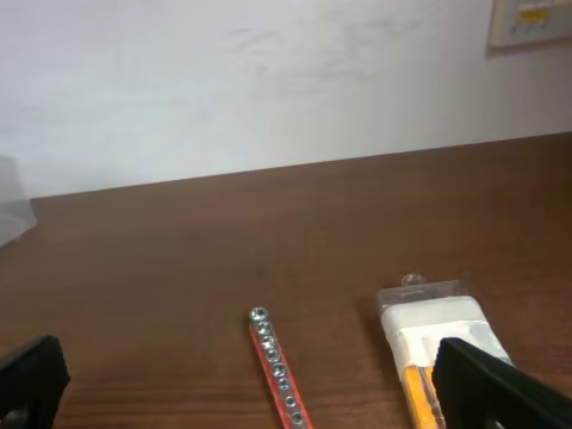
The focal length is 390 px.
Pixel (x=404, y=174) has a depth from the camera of 22 in.
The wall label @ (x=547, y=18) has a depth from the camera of 21 in.
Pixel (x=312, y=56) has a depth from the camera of 21 in.
